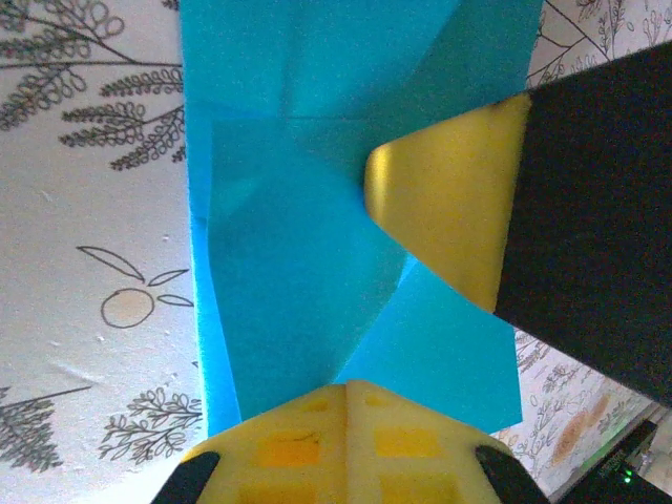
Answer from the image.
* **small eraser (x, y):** No small eraser in view.
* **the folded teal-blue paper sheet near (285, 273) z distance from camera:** 0.090 m.
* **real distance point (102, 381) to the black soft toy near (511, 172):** No black soft toy in view.
